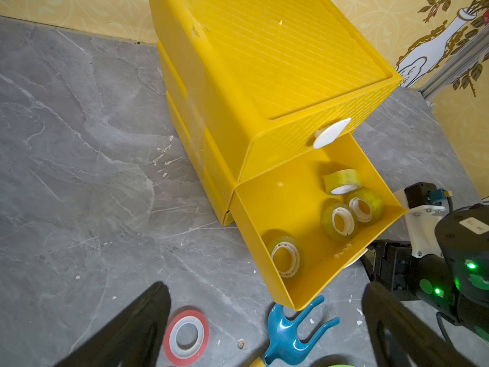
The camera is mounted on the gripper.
Please say distance from gripper finger tip until the drawer near 278,204. Measure in m. Roughly is fine. Tell me briefly.
Answer: Approximately 0.19 m.
Quick check: fingertips to the yellow-green tape roll near 342,181, along the approach axis, how far? Measure in m. Roughly is fine. Tell me briefly.
Answer: 0.19 m or so.
The red tape roll near 183,319: lateral and vertical shift needed to align the TCP? Measure in m. Roughly is fine. Tell me briefly.
Answer: Shift 0.10 m to the left and 0.18 m down.
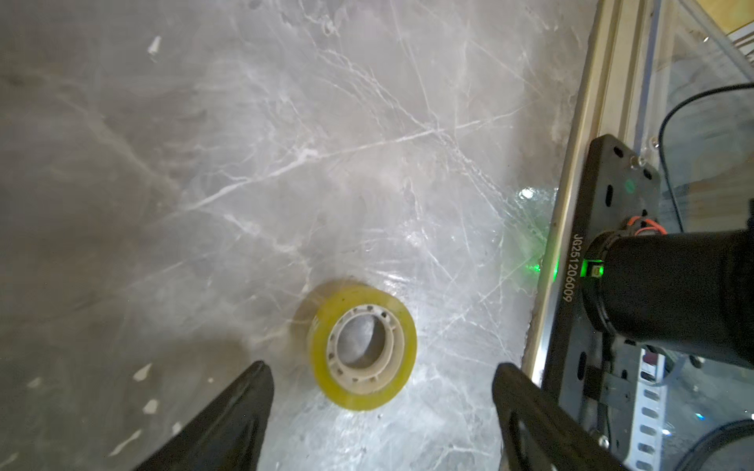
Quick check: fingertips to the yellow-green tape roll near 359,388, along the approach axis, how far? Measure in m. Roughly is fine. Tell me briefly.
Answer: 0.01 m or so.
The yellow-green tape roll: lateral and vertical shift needed to align the TCP? Measure in m. Roughly is fine. Tell me briefly.
Answer: Shift 0.01 m to the left and 0.02 m down.
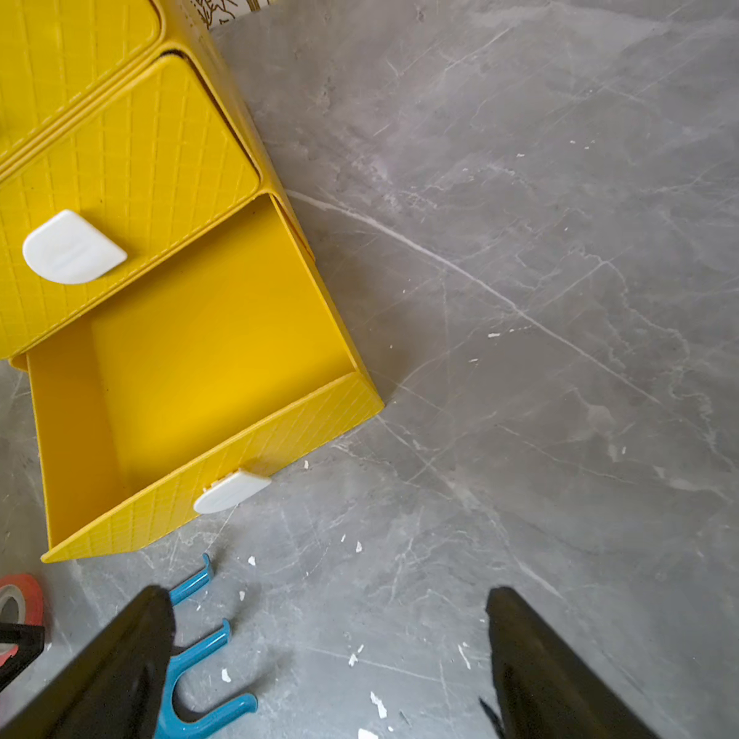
Quick check: fingertips to the yellow plastic drawer near 149,167, along the approach axis, how far? Measure in m. Roughly is fine. Tell me briefly.
Answer: 0.14 m or so.
The yellow plastic drawer near 149,167: lateral and vertical shift needed to align the TCP? Measure in m. Roughly is fine. Tell me briefly.
Answer: Shift 0.08 m to the left and 0.08 m up.
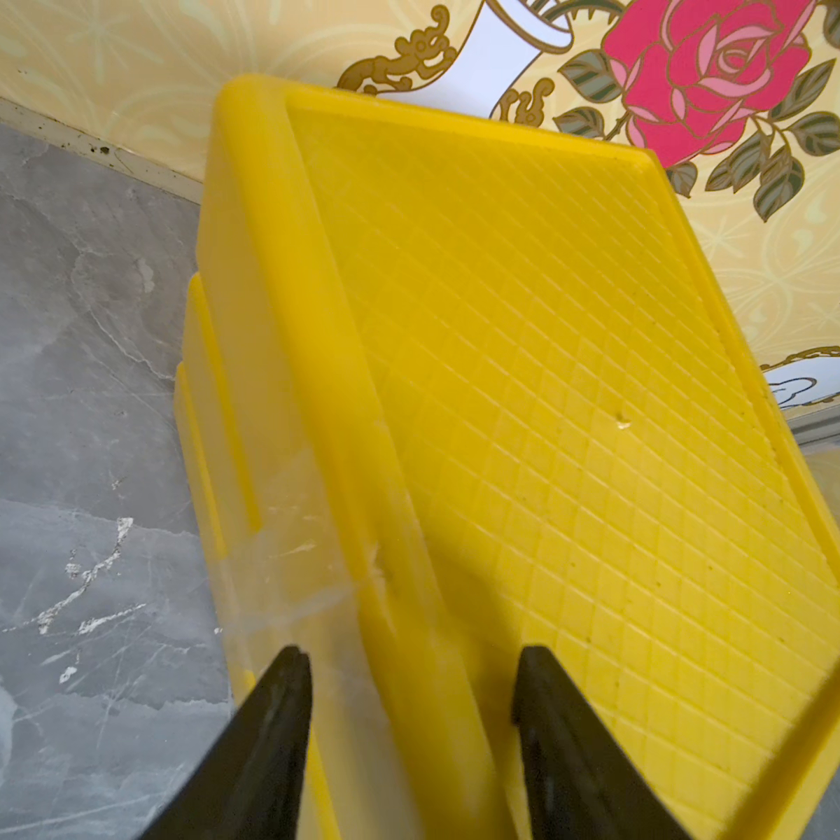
Quick check: fingertips to the yellow plastic drawer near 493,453, along the approach axis, how far? Measure in m. Roughly is fine. Tell me briefly.
Answer: 0.04 m or so.
The yellow plastic drawer: lateral and vertical shift needed to align the TCP? Measure in m. Roughly is fine. Tell me briefly.
Answer: Shift 0.02 m to the right and 0.03 m up.
